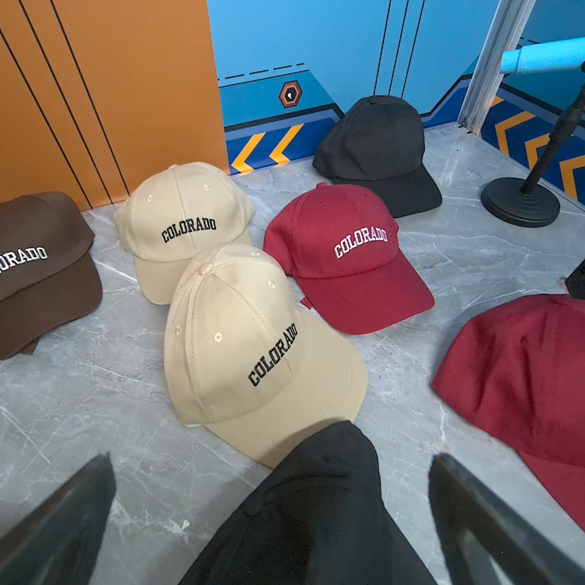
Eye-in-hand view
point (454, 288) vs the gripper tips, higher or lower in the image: higher
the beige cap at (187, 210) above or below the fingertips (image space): above
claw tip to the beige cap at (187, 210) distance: 41.3 cm
